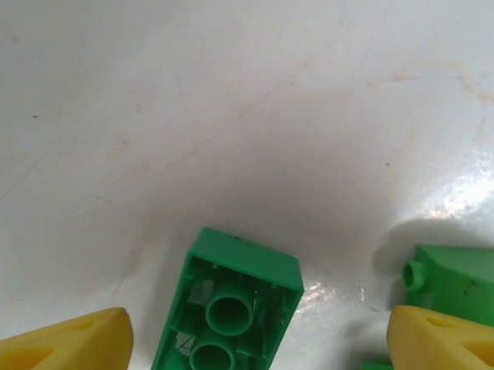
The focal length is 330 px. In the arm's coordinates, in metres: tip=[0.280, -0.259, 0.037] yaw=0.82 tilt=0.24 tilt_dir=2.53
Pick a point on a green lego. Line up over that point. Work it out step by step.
Green lego: at (241, 288)
Going straight down, the gripper lands at: (259, 323)
Gap right in the picture ≈ -0.005 m
Gap up in the picture ≈ 0.012 m
Picture right, in the arm's axes = (cos(yaw), sin(yaw)) = (cos(0.82), sin(0.82)) = (0.682, 0.731)
Picture up, in the arm's axes = (-sin(yaw), cos(yaw)) = (-0.731, 0.682)
Move = gap right × picture right + gap up × picture up = -0.005 × (0.682, 0.731) + 0.012 × (-0.731, 0.682) = (-0.012, 0.005) m
Target = tip + move = (0.280, -0.259) + (-0.012, 0.005) = (0.268, -0.254) m
Length of the move = √((-0.012)² + 0.005²) = 0.013 m
Lined up to begin with (within 0.02 m)? 0.013 < 0.02, so yes
